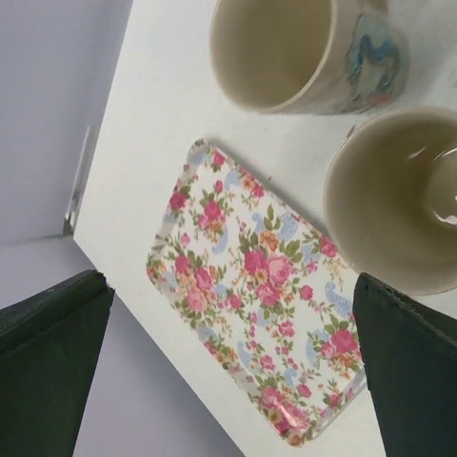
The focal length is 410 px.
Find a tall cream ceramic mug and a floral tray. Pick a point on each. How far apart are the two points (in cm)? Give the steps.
Tall cream ceramic mug: at (331, 71), depth ≈ 22.9 cm
Floral tray: at (253, 276), depth ≈ 45.0 cm
Difference in the image plane ≈ 14.1 cm
Depth difference = 45.0 - 22.9 = 22.1 cm
Total distance = sqrt(difference in the image plane^2 + depth difference^2) = sqrt(14.1^2 + 22.1^2) = 26.2 cm
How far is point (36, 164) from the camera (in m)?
0.62
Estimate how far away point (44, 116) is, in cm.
58.0
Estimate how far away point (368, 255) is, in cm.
22.8
